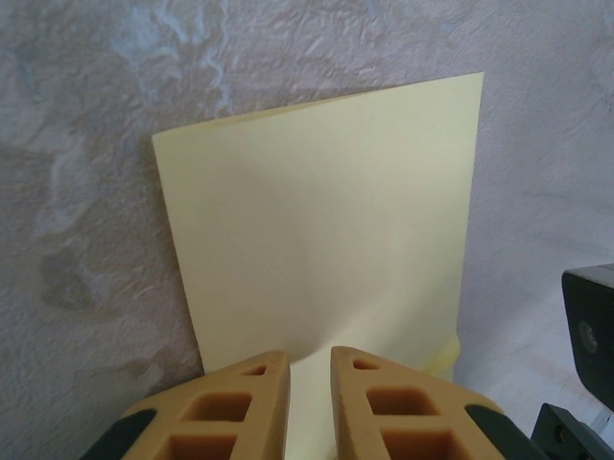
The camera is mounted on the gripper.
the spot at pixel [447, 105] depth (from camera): 10 cm
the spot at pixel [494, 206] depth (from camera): 14 cm
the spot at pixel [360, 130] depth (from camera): 9 cm
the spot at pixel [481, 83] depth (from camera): 11 cm
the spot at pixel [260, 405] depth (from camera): 7 cm
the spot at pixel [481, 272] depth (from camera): 15 cm
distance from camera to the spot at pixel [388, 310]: 11 cm
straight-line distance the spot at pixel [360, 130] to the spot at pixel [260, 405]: 6 cm
